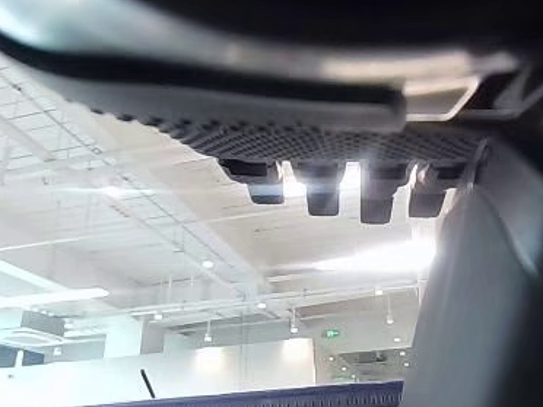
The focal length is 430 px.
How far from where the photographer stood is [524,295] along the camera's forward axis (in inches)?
1.59

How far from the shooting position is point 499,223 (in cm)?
4.6

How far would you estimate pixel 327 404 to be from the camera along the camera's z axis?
0.180 m

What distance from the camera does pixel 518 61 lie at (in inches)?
1.74

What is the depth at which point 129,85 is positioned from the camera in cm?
5.8

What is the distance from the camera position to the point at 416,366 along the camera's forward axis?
6.6 centimetres

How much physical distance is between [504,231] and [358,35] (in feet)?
0.086

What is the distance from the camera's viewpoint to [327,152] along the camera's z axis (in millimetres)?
75

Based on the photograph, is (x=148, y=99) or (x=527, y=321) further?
(x=148, y=99)

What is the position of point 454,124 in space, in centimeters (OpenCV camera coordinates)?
(2.3, -1.0, 5.4)

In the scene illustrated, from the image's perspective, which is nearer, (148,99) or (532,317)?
(532,317)

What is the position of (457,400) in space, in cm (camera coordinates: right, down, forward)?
(2.3, 2.5, 4.9)

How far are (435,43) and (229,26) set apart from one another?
2.1 cm

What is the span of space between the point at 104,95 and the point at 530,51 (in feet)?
0.163

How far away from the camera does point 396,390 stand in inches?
6.76

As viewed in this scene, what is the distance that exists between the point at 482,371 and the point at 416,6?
4.0cm

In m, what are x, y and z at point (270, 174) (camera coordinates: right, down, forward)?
(0.000, -0.007, 0.117)

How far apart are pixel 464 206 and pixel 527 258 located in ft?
0.053

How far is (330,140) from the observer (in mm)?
67
